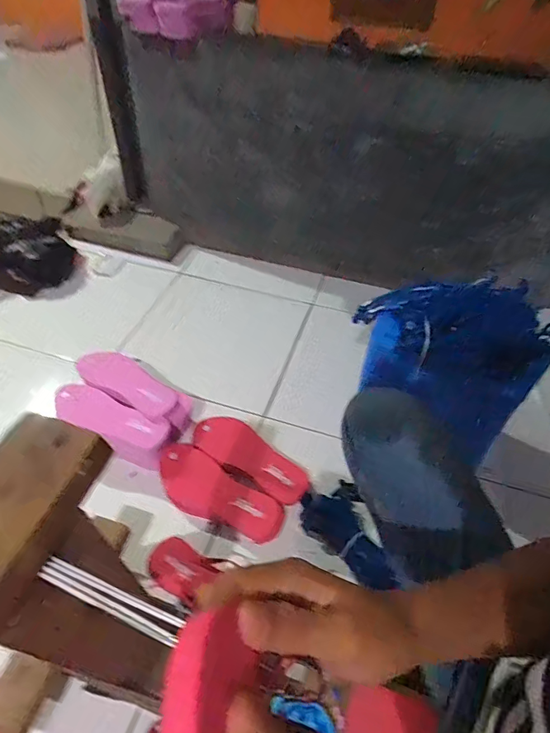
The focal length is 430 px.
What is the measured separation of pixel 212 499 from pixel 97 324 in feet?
2.261

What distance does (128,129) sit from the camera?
1143 mm

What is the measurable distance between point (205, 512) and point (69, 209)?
3.367ft

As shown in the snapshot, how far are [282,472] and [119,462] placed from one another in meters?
0.304

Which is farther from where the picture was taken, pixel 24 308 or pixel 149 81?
pixel 24 308

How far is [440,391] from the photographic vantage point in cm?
58.7

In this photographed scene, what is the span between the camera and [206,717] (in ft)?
0.525

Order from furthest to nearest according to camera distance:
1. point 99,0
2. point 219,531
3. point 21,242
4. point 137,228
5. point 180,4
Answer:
1. point 137,228
2. point 21,242
3. point 99,0
4. point 180,4
5. point 219,531

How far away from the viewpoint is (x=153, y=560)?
0.707m

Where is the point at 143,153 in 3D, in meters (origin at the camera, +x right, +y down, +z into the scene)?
(-0.356, -0.578, 1.182)

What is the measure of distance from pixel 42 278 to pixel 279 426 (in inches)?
30.33

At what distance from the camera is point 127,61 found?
1.015 m

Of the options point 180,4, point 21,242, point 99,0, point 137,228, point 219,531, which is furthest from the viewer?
point 137,228

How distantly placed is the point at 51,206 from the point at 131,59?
0.761 meters

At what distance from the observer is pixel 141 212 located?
1.277 m

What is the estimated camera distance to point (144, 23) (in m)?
0.916

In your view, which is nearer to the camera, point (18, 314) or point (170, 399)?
point (170, 399)

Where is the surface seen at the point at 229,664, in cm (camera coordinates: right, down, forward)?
(-1.9, 12.7, 18.5)

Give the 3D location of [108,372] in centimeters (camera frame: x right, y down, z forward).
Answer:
(-32.9, 1.3, 86.2)

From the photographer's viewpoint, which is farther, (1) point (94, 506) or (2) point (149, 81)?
(2) point (149, 81)

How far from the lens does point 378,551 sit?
70.6 centimetres

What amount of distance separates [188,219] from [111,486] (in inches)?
32.76

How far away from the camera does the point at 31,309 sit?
117.5 centimetres
